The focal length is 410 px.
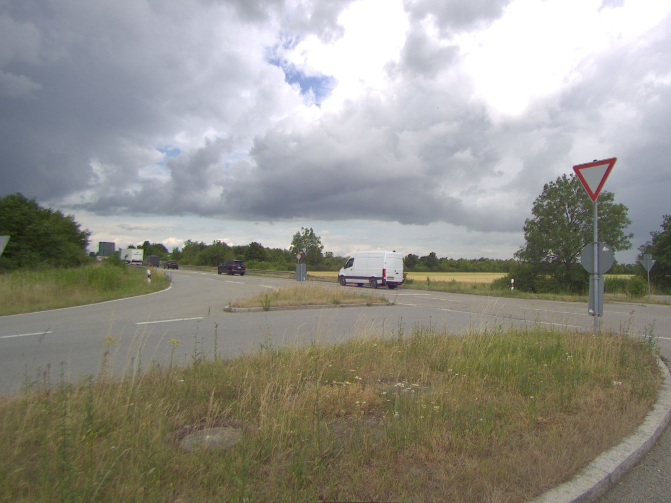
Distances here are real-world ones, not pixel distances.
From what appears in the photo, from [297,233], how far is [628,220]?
39277 mm

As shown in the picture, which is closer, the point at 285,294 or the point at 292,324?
the point at 292,324

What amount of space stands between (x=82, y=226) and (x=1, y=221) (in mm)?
7050

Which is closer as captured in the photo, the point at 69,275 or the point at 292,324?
the point at 292,324

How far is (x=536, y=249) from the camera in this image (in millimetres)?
29081

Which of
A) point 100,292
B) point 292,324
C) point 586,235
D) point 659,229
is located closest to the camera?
point 292,324

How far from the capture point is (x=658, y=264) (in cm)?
3544

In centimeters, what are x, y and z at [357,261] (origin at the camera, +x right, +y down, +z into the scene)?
(164, 73, 3032)

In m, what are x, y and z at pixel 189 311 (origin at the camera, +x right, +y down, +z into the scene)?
(-4.05, 1.60, 11.76)

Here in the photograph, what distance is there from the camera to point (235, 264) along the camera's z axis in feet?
162

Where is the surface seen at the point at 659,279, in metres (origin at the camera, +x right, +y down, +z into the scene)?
(30.63, 2.57, 37.17)

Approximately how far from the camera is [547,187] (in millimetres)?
29530

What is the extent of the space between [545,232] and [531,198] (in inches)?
118

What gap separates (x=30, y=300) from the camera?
50.8 feet

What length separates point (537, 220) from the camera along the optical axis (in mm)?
29235

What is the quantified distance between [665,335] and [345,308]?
307 inches

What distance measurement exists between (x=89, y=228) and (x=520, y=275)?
1454 inches

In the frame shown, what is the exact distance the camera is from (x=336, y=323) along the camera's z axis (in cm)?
948

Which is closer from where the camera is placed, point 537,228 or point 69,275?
point 69,275

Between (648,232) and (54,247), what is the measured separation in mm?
51691

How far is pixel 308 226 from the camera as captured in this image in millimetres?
57017

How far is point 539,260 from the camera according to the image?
102 ft

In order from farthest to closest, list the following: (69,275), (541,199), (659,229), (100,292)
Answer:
(659,229) > (541,199) > (69,275) > (100,292)
